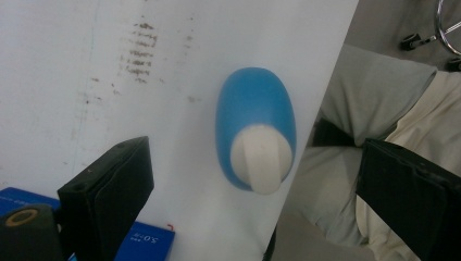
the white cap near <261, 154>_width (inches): 1.2
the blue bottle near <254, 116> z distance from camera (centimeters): 13.7
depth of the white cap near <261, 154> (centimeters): 11.7
